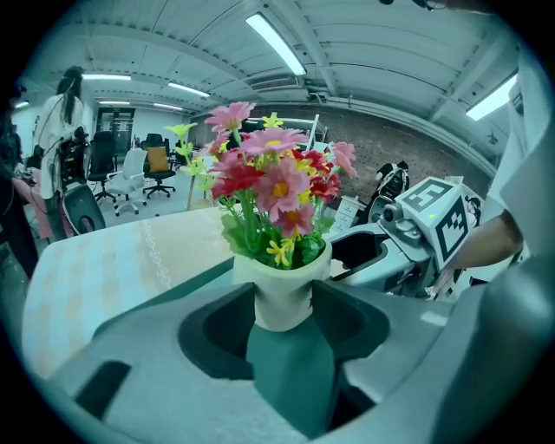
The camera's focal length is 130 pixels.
camera distance point [347, 236] minus point [360, 272]	0.07 metres
point [329, 112] camera range	2.34 metres
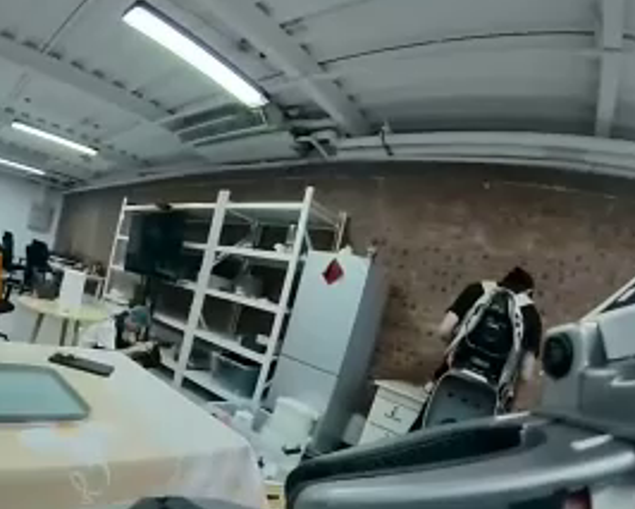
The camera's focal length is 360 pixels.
camera distance point [457, 254] minus point [99, 388]	2.44 metres
point [395, 37] camera range	2.48 metres
